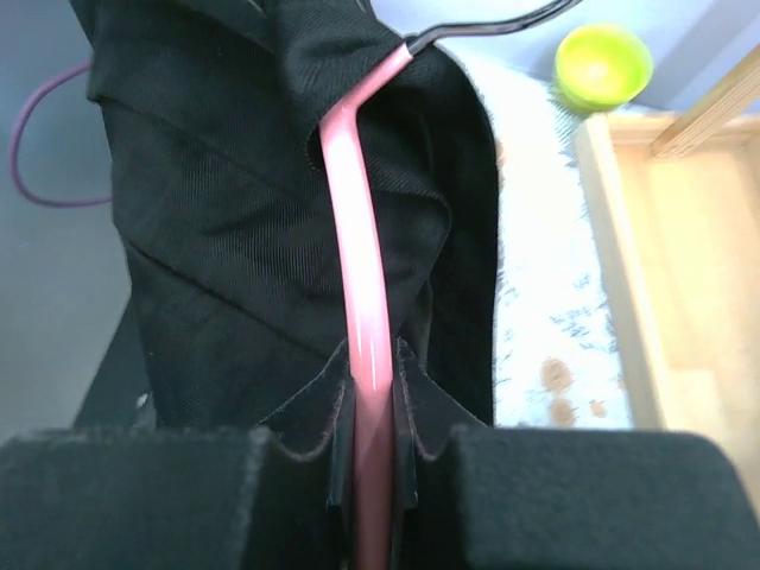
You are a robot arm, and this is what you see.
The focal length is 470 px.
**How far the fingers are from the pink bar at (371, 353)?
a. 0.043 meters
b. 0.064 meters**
a

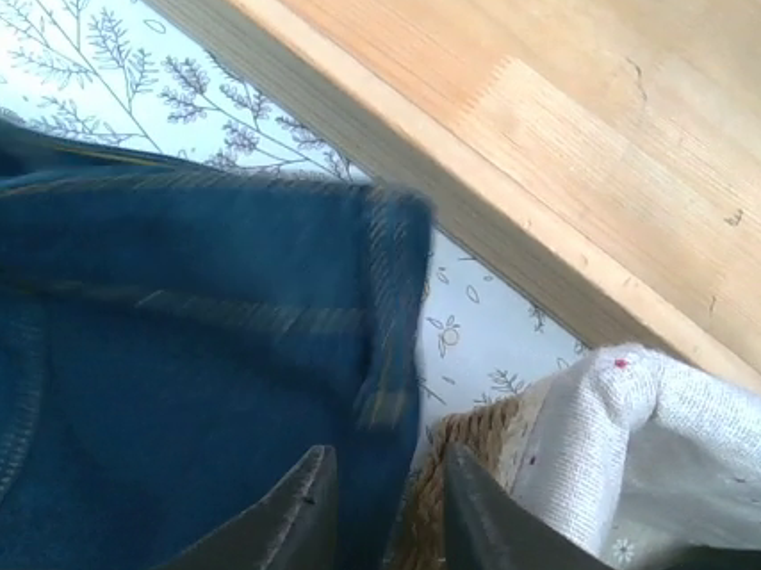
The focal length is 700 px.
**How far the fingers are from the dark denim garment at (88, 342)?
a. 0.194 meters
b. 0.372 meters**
a

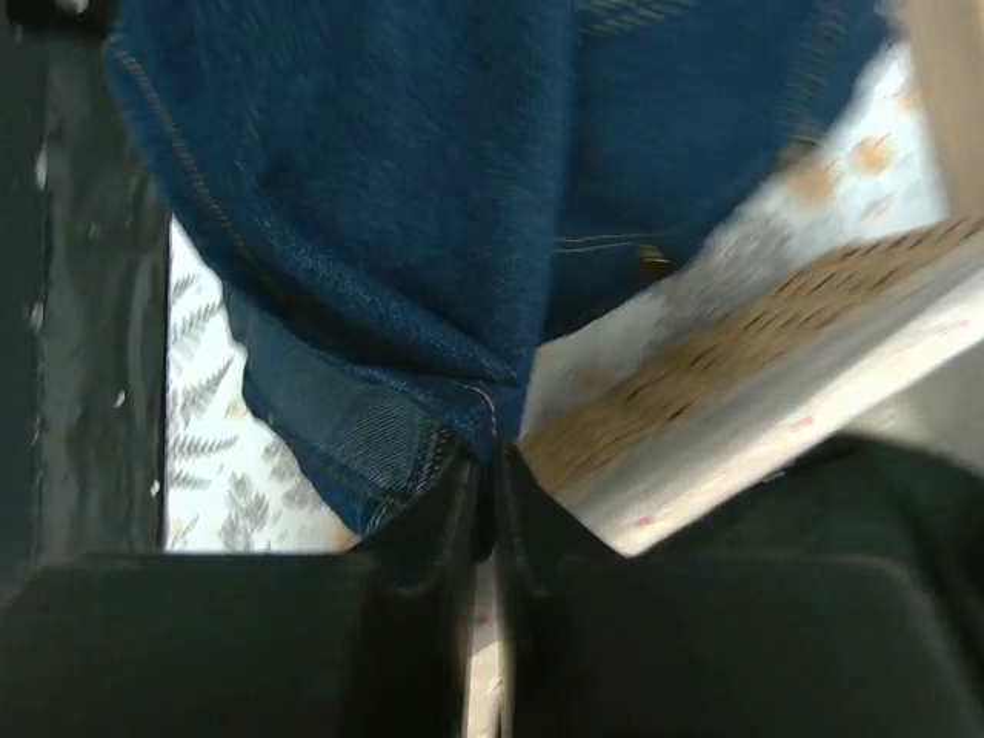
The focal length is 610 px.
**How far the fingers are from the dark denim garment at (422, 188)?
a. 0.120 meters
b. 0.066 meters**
b

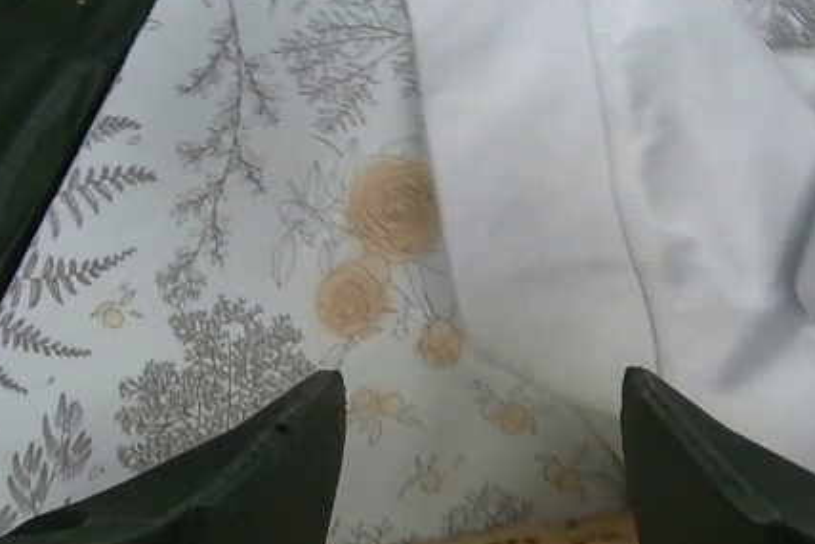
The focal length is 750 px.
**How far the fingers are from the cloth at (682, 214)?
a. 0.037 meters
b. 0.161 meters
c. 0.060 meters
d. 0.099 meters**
b

